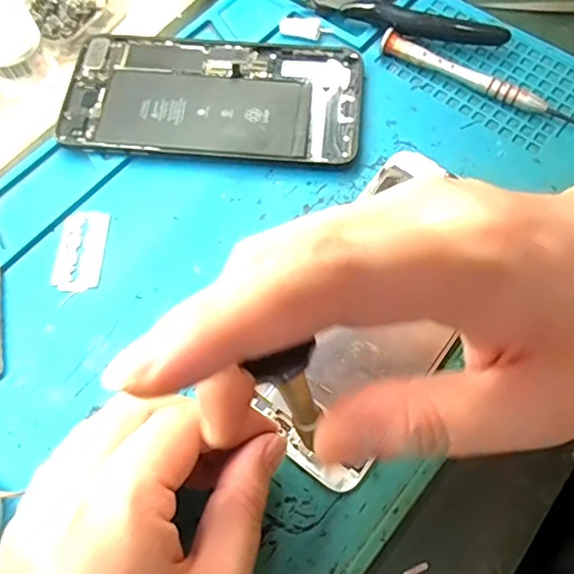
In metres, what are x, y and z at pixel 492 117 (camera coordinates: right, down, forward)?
(0.108, -0.089, 0.280)

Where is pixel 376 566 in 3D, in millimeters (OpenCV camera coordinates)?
(34, 107, 203)

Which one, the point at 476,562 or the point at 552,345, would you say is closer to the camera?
the point at 552,345

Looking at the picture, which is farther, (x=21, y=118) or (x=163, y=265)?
(x=21, y=118)

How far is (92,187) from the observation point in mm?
269

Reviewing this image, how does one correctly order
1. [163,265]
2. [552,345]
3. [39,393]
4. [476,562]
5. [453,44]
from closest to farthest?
[552,345]
[476,562]
[39,393]
[163,265]
[453,44]

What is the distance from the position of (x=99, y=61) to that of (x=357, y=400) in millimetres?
250

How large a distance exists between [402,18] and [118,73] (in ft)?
0.519

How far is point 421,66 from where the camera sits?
290mm

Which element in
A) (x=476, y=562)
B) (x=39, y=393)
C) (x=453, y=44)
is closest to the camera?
(x=476, y=562)

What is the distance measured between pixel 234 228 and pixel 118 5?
0.174m

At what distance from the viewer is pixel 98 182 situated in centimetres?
26.9

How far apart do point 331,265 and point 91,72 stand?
24.8 centimetres

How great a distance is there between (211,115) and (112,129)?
0.052 meters

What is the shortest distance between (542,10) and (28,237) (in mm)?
309

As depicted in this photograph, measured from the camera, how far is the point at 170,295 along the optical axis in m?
0.248

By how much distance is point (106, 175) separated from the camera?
10.62 inches

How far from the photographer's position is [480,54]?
0.969 feet

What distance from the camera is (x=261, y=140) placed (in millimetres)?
272

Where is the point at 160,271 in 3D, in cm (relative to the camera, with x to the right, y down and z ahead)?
(-6.0, -0.7, 25.3)

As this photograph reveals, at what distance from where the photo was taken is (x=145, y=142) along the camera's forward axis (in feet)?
0.891

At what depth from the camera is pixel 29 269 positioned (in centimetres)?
25.2

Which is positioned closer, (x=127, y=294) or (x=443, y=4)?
(x=127, y=294)
